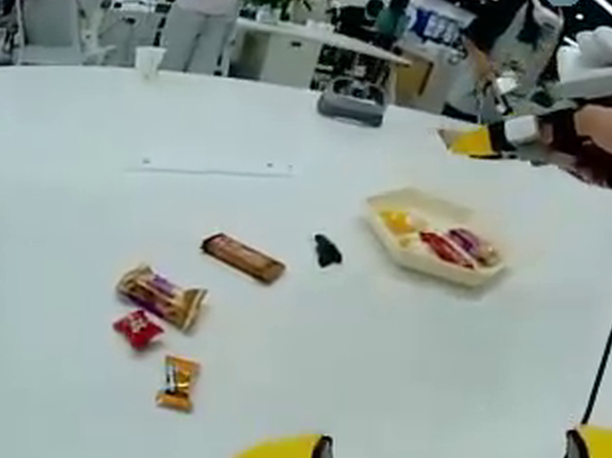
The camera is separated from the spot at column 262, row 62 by 282.5 centimetres.
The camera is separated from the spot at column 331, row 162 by 73.7 centimetres.
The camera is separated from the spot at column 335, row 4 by 390.0 centimetres.
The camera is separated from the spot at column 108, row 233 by 42.6 centimetres.
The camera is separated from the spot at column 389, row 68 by 355.3 centimetres.
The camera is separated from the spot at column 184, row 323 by 33.8 centimetres.
